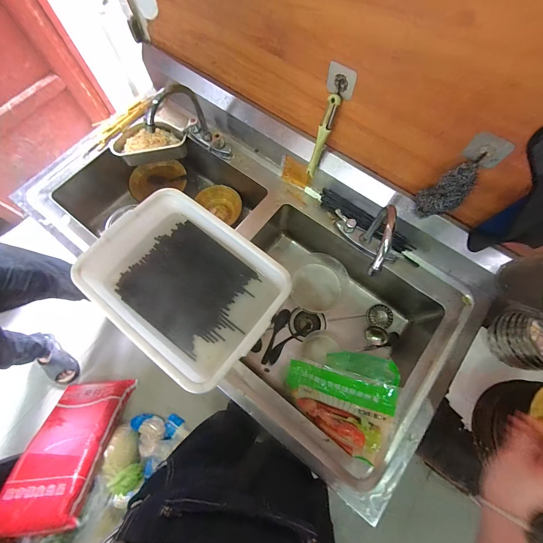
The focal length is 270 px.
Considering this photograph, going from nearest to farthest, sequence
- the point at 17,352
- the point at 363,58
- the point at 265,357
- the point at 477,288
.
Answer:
the point at 363,58 → the point at 477,288 → the point at 265,357 → the point at 17,352

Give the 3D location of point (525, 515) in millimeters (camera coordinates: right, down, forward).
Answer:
(297, 285, 325)

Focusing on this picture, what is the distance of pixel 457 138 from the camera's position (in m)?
0.470

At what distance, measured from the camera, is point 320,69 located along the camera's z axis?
1.736 ft

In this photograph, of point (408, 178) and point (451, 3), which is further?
point (408, 178)

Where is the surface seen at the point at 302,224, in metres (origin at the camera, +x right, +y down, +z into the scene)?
(0.096, -0.146, 0.860)

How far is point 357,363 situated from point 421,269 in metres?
0.290

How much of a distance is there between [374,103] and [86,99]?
157.5cm

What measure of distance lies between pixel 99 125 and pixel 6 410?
1219 mm

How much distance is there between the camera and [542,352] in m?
0.517

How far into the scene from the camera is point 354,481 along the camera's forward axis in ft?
1.792

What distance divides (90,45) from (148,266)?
55.54 inches

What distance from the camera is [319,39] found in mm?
491

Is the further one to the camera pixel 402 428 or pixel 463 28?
pixel 402 428

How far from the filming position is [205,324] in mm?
636

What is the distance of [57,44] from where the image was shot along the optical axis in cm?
121.9

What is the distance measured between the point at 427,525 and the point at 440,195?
1.271 metres

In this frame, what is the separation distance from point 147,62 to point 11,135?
0.912 metres

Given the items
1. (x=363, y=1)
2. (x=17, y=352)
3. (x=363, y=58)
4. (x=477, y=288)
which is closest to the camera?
(x=363, y=1)

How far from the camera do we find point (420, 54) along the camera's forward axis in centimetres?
41.8

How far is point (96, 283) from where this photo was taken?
2.026 ft

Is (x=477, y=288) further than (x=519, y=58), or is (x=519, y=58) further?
(x=477, y=288)

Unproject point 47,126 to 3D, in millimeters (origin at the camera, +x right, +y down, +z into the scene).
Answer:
(-1113, -715, 1350)
